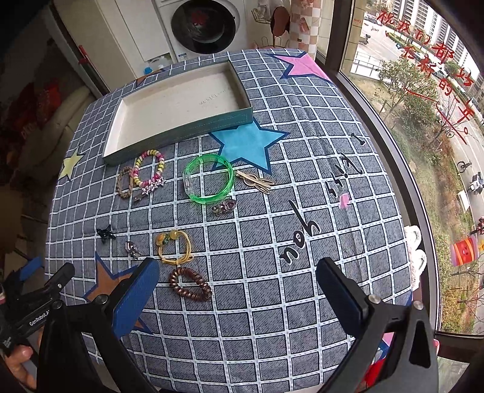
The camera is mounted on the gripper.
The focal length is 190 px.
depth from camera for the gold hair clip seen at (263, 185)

25.5 cm.

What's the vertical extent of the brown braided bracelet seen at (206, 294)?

2.1 cm.

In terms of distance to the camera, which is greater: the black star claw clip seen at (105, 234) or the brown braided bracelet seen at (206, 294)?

The black star claw clip.

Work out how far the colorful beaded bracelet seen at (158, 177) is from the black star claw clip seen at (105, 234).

13.5 cm.

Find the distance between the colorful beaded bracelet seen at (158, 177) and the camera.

28.0 cm.

